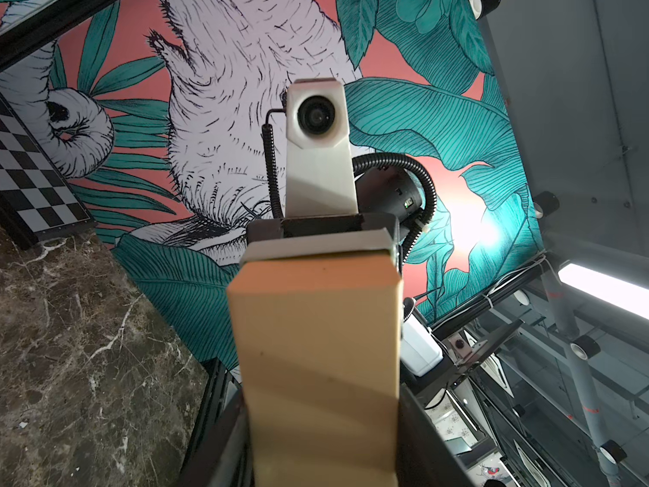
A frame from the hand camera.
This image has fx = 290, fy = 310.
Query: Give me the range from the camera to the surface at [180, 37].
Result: The camera is 56.1cm from the surface at [180, 37].
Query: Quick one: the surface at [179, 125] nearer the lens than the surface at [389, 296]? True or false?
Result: false
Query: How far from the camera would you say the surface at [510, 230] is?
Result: Roughly 82.5cm.
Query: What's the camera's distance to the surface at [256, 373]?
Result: Somewhere near 7.9cm.
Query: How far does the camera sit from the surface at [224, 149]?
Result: Maybe 63.0cm.
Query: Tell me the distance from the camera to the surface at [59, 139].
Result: Around 57.4cm.
